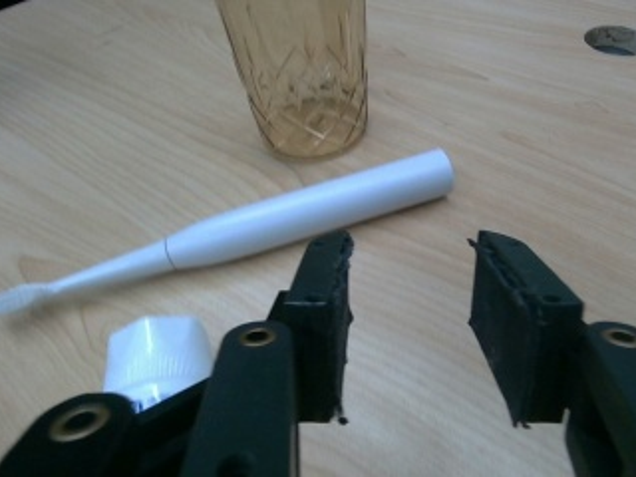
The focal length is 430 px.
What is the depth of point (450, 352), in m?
0.18
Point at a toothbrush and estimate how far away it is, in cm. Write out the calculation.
Location: (289, 217)
Edges: (212, 217), (225, 261)
Apparent size = sqrt((225 - 212)^2 + (261 - 217)^2) = 46 px
Actual size: about 2.3 cm
Depth = focal length * actual size / apparent size = 430 * 2.3 / 46 = 21.5 cm
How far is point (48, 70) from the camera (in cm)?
35.8
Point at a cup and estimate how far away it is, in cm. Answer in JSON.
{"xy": [297, 38], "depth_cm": 21.1}
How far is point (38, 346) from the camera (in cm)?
19.7
